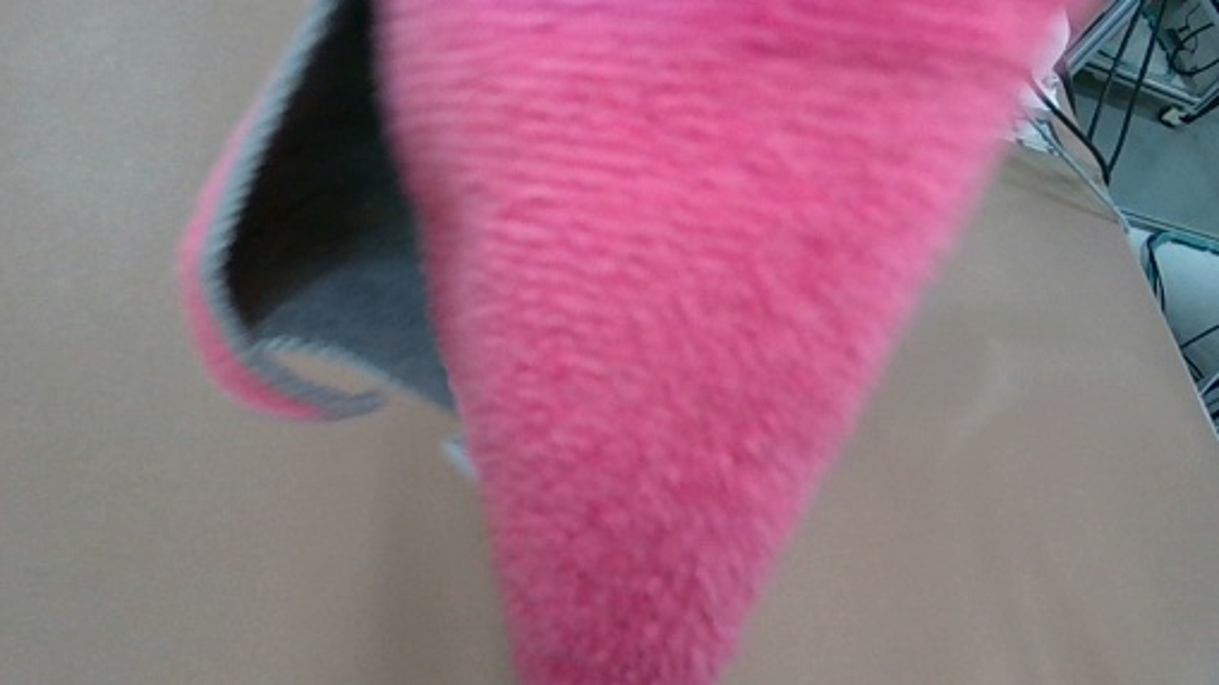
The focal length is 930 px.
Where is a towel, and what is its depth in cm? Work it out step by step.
Location: (681, 231)
Edges: (377, 45), (897, 327)
Apparent span = √((897 - 377)² + (327 - 45)²) = 592 px
Real span ≈ 7.1 cm
Distance from the camera = focal length · real span / apparent span = 930 · 7.1 / 592 = 11.2 cm
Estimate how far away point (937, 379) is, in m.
0.631
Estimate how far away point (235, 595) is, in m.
0.372
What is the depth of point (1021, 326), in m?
0.707
